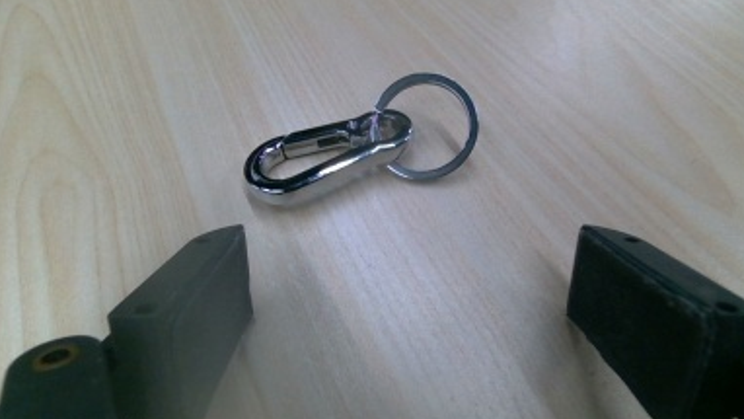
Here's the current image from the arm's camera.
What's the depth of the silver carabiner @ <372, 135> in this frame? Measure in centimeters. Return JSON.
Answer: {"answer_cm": 12.2}
